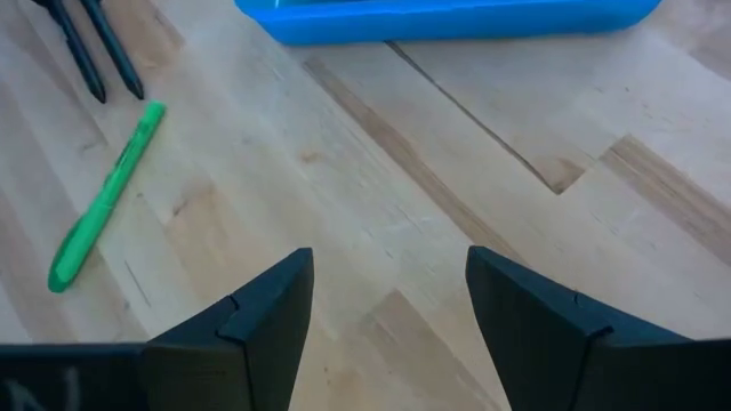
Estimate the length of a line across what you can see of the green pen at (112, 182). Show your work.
Real size ~ 14.0 cm
Edges: (51, 290), (159, 101)
Apparent size = sqrt((159 - 51)**2 + (290 - 101)**2) = 218 px
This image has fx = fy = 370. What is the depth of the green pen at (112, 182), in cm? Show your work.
Distance from the camera = focal length * real size / apparent size = 370 * 14.0 / 218 = 23.8 cm
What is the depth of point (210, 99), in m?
0.24
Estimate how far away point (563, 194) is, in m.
0.17
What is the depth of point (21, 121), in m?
0.28
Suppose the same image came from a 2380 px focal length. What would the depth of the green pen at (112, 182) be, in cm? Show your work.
Distance from the camera = focal length * real size / apparent size = 2380 * 14.0 / 218 = 152.8 cm
